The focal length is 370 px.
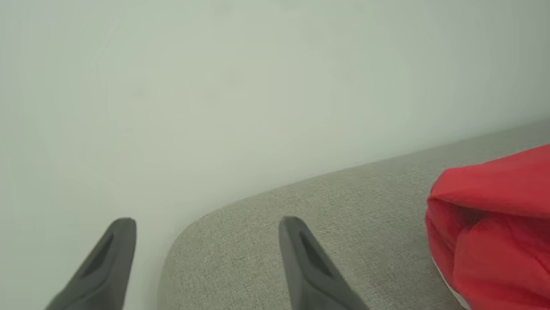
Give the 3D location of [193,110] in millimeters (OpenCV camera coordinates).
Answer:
(-89, -50, 408)

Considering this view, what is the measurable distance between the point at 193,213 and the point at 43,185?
0.602 feet

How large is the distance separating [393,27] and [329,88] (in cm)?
8.8

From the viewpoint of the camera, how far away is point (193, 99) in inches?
15.86

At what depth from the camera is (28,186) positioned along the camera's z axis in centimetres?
38.2

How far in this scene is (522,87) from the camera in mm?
526

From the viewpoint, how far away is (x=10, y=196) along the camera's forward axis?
380mm

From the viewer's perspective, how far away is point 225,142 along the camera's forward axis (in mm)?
436

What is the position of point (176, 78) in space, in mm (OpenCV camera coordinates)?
(-103, -80, 387)

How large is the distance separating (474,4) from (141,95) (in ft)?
1.22

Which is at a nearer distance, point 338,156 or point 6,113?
point 6,113

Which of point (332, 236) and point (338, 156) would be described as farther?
point (338, 156)

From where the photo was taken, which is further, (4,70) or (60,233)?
(60,233)

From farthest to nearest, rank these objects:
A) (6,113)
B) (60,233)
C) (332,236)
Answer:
(60,233) > (6,113) > (332,236)

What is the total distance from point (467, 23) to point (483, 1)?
26 mm

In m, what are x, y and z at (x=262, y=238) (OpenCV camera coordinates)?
(-0.010, 0.072, 0.313)

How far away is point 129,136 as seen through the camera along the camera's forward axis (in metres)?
0.40

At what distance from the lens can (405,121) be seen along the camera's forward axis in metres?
0.50

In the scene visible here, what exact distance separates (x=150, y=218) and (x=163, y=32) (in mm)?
221

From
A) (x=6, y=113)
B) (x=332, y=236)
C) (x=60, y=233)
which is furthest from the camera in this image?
(x=60, y=233)

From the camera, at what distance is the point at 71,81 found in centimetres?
35.5

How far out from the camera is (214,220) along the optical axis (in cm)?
36.8

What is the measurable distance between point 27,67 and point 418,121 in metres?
0.45
